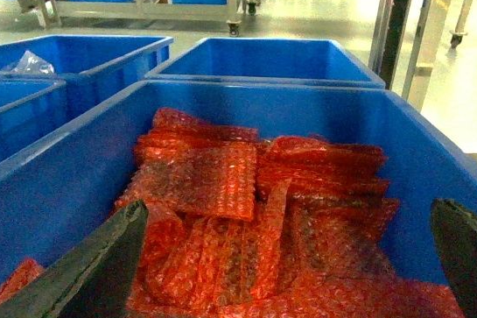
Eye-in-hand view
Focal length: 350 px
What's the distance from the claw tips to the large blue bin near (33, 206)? 23.8 centimetres away.
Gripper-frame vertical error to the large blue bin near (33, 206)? It's 10.5 centimetres down.
